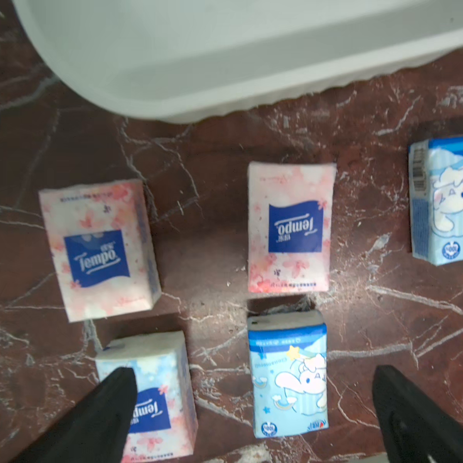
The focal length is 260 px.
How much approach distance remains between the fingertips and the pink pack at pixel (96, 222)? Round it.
7 cm
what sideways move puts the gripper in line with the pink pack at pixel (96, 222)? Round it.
9 cm left
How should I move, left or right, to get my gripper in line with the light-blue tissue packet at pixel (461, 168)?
right
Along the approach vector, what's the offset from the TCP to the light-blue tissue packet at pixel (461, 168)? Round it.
9 cm
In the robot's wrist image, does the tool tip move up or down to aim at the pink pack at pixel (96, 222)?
up
